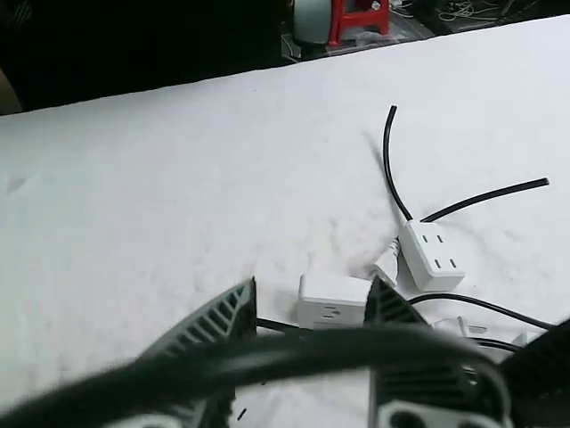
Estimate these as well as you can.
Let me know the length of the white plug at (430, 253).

57 millimetres

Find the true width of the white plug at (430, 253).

34 millimetres

